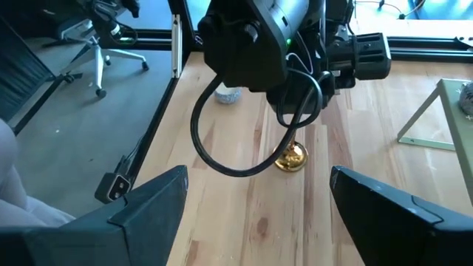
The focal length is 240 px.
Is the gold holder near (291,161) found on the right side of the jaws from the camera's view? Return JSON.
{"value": true}
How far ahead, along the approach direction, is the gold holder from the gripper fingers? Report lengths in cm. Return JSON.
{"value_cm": 30.7}
